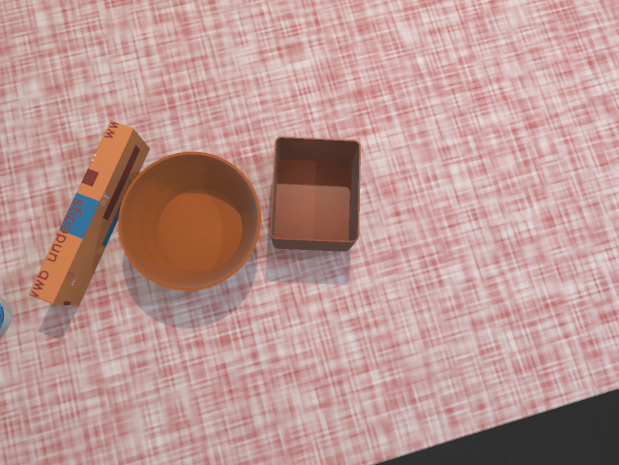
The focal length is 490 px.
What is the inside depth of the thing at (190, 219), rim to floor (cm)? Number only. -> 5.4
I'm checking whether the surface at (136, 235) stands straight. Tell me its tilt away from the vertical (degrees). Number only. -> 21
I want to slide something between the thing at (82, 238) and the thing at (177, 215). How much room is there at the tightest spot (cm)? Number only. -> 2.0
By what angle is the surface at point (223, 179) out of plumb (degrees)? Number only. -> 24
